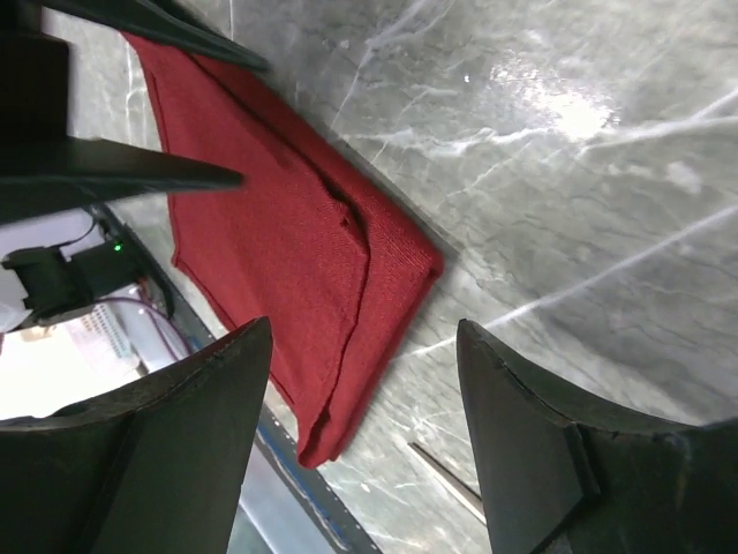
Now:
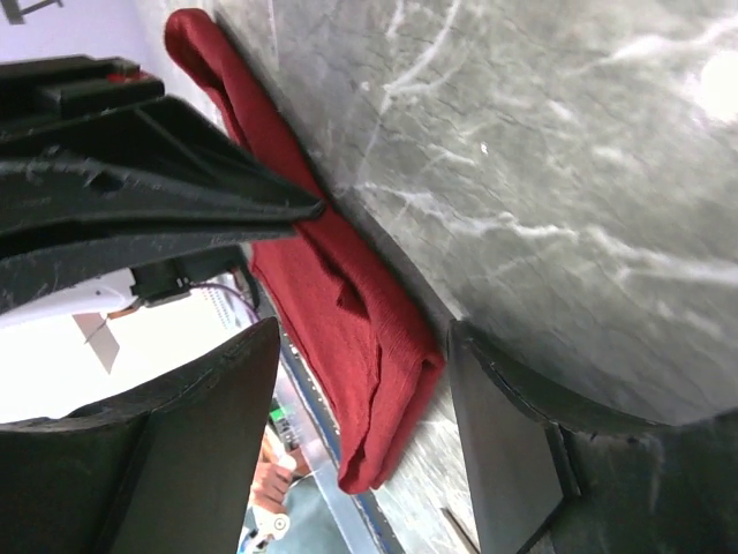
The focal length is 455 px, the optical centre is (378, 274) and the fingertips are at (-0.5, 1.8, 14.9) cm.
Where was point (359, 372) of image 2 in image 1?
[325, 328]
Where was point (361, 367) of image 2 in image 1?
[330, 320]
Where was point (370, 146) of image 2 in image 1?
[346, 99]
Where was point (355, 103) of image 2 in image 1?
[331, 61]
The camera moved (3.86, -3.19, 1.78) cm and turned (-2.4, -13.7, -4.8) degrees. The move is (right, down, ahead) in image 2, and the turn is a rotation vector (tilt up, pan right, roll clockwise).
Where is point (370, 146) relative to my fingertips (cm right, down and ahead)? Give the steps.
Match in image 1: (346, 99)
Lens distortion: small
With the camera's turn undone = (346, 99) rotated by (2.4, 13.7, 4.8) degrees = (472, 76)
Parallax in x = 472 - 370 = 102 px
Pixels from centre = 472 - 378 = 94 px
Depth = (focal length · move right - pixels from centre · move ahead) / parallax = (455 · 3.86 - 94 · 1.78) / 102 = (1756.3 - 167.32) / 102 = 1588.98 / 102 = 15.6 cm
Right of the camera = (x - centre x) · depth / focal length = (370 - 378) · 15.6 / 455 = -0.3 cm
Down from the camera = (y - centre y) · depth / focal length = (146 - 274) · 15.6 / 455 = -4.4 cm
From the fingertips = (right, down, depth) - fingertips = (-0.3, -4.4, 15.6) - (-0.5, 1.8, 14.9) = (0.2, -6.2, 0.7) cm
Between the fingers? no
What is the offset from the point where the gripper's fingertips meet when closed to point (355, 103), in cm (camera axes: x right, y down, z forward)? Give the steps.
Match in image 1: (331, 61)
Lens distortion: small
With the camera's turn undone = (331, 61) rotated by (2.4, 13.7, 4.8) degrees = (460, 37)
Parallax in x = 460 - 355 = 105 px
Pixels from centre = 460 - 378 = 82 px
Depth = (focal length · move right - pixels from centre · move ahead) / parallax = (455 · 3.86 - 82 · 1.78) / 105 = (1756.3 - 145.96) / 105 = 1610.34 / 105 = 15.3 cm
Right of the camera = (x - centre x) · depth / focal length = (355 - 378) · 15.3 / 455 = -0.8 cm
Down from the camera = (y - centre y) · depth / focal length = (103 - 274) · 15.3 / 455 = -5.8 cm
From the fingertips = (right, down, depth) - fingertips = (-0.8, -5.8, 15.3) - (-0.5, 1.8, 14.9) = (-0.3, -7.6, 0.4) cm
Between the fingers? no
